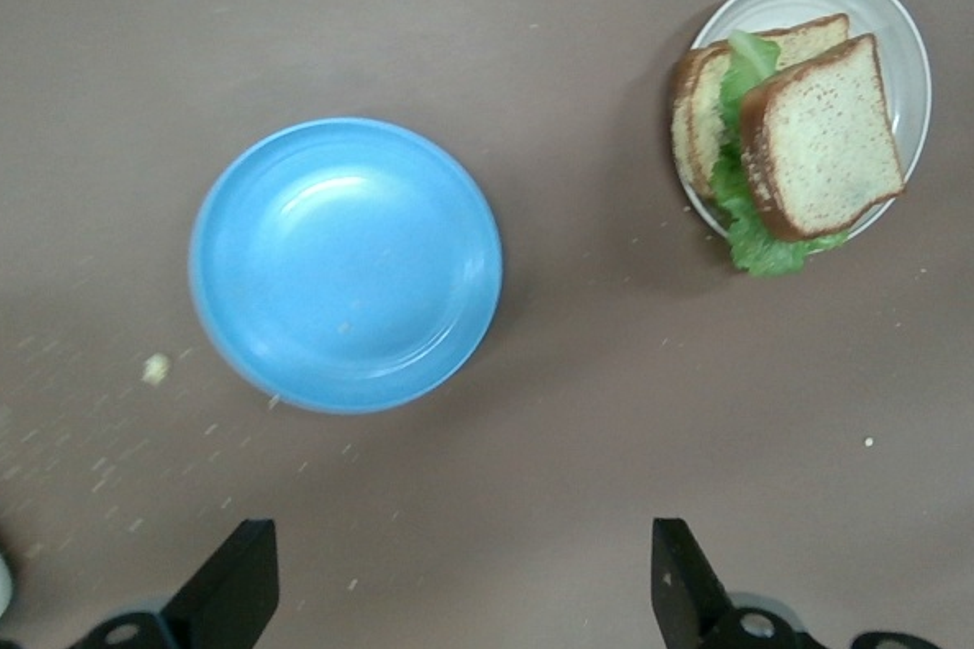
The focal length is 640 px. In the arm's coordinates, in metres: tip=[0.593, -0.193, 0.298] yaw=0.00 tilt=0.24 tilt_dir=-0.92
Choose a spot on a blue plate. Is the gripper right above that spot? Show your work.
Blue plate: pixel (346, 266)
Spot straight below the gripper: (430, 269)
Offset right in the image ≈ -0.057 m
Offset up in the image ≈ 0.005 m
Image right, in the arm's axes = (cos(yaw), sin(yaw)) = (cos(0.00), sin(0.00)) = (1.000, 0.000)
Image up, in the arm's axes = (-sin(yaw), cos(yaw)) = (0.000, 1.000)
Move = offset right × image right + offset up × image up = -0.057 × (1.000, 0.000) + 0.005 × (0.000, 1.000) = (-0.057, 0.005) m
Goal = tip + move = (0.593, -0.193) + (-0.057, 0.005) = (0.536, -0.188) m
Length of the move = √((-0.057)² + 0.005²) = 0.057 m
Lined up (within 0.02 m)? 0.057 ≥ 0.02, so no
